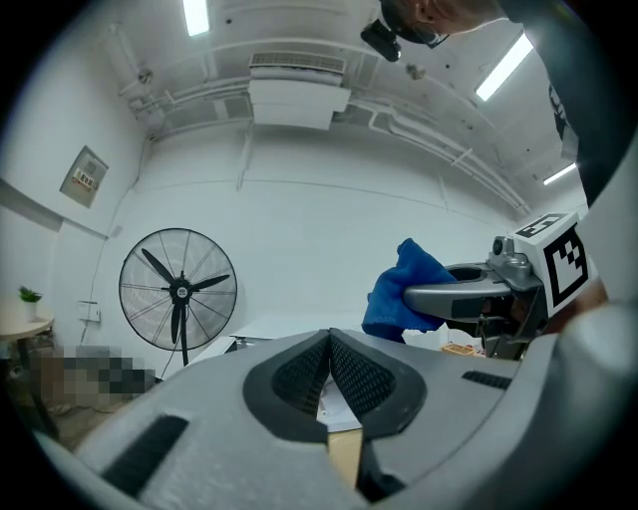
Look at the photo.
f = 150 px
Q: How much extra distance from the camera does the surface at (x=424, y=181) have compared with the surface at (x=422, y=135)? No need to be exact.
A: About 41 cm.
Q: If I'm looking through this camera, how far away is the surface at (x=416, y=325)? No need to be exact.
A: About 13 cm.
Q: Report the depth value at the surface at (x=369, y=231). No need to be exact.
A: About 139 cm.
Q: Looking at this photo, is the surface at (x=323, y=121) or the surface at (x=222, y=328) farther from where the picture was taken?
A: The surface at (x=323, y=121).
Q: From this vantage point, how far off is the surface at (x=306, y=302)? No need to be exact.
A: About 117 cm.
Q: So how far is the surface at (x=306, y=302) from the surface at (x=323, y=121)? No need to be exact.
A: About 185 cm.
